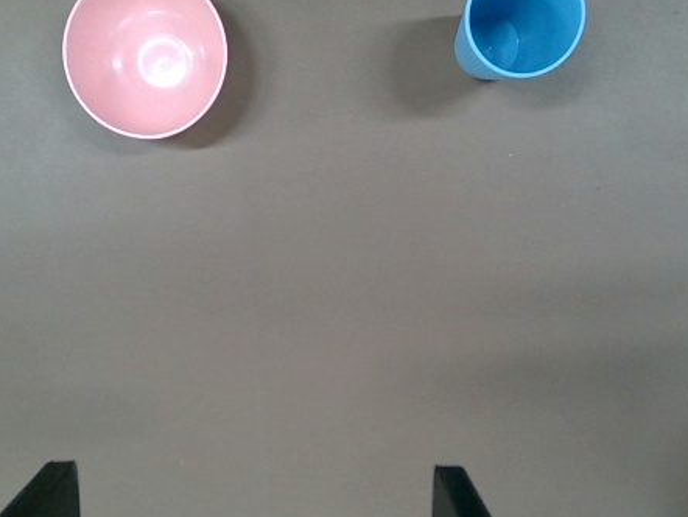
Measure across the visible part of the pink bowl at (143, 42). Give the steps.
Real span ≈ 13.5 cm
Opposite edges: (63, 52), (226, 52)
Apparent span = 226 - 63 = 163 px
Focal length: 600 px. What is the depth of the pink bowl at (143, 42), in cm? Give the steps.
Distance from the camera = focal length * real span / apparent span = 600 * 13.5 / 163 = 49.7 cm
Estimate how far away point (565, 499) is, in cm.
57.7
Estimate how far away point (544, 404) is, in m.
0.56
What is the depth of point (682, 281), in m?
0.54
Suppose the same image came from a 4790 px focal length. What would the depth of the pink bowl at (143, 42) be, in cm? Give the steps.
Distance from the camera = focal length * real span / apparent span = 4790 * 13.5 / 163 = 396.7 cm
